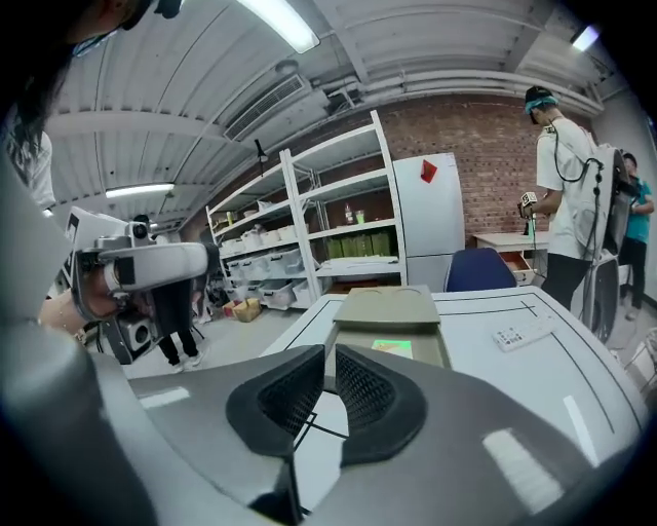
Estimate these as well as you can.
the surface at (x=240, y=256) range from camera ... 264.5 cm
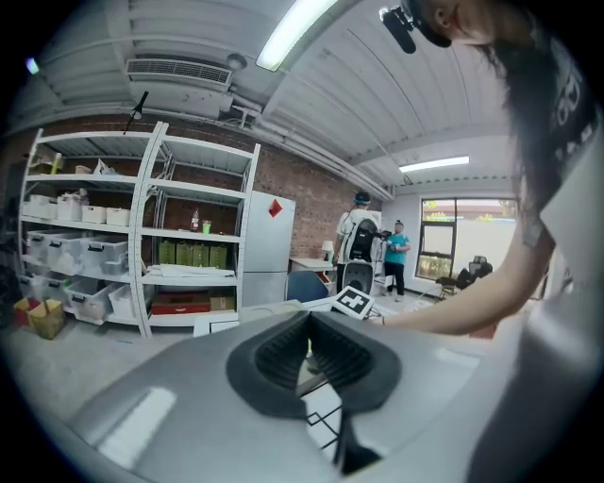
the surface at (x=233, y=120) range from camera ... 148.8 cm
